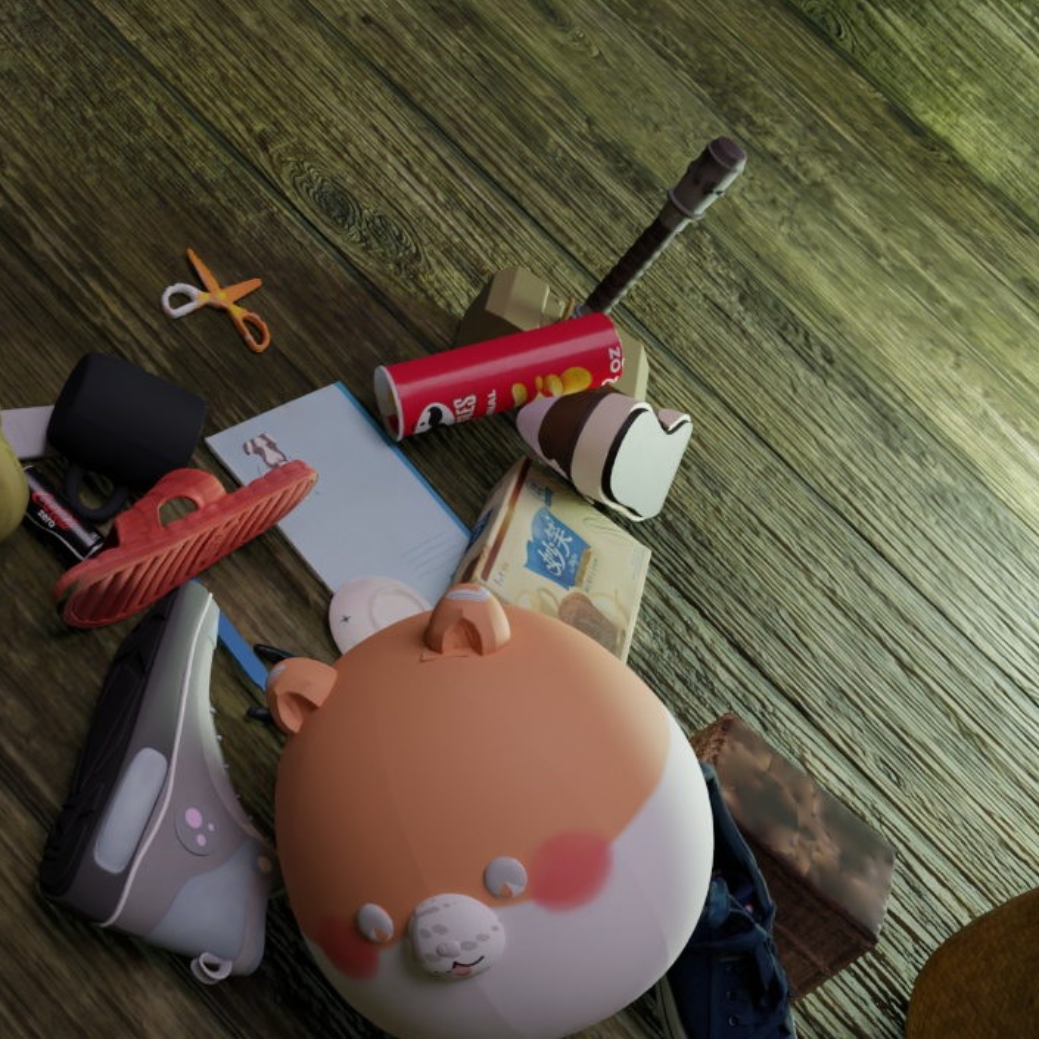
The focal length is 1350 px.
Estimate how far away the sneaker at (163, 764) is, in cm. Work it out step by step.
Edges: (212, 593), (95, 924)
Actual size across the view ≈ 23.0 cm
Size in the image = √((212 − 95)² + (924 − 593)²) = 351 px
Depth = focal length × actual size / size in the image = 1350 × 23.0 / 351 = 88.5 cm
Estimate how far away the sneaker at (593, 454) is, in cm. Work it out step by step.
Edges: (520, 409), (676, 473)
Actual size across the view ≈ 16.0 cm
Size in the image = √((676 − 520)² + (473 − 409)²) = 169 px
Depth = focal length × actual size / size in the image = 1350 × 16.0 / 169 = 127.8 cm
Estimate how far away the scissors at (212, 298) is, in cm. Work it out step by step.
Edges: (162, 292), (271, 339)
Actual size across the view ≈ 10.8 cm
Size in the image = √((271 − 162)² + (339 − 292)²) = 119 px
Depth = focal length × actual size / size in the image = 1350 × 10.8 / 119 = 122.5 cm
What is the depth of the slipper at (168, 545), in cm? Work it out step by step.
Edges: (59, 614), (299, 460)
Actual size across the view ≈ 20.7 cm
Size in the image = √((299 − 59)² + (614 − 460)²) = 285 px
Depth = focal length × actual size / size in the image = 1350 × 20.7 / 285 = 98.1 cm
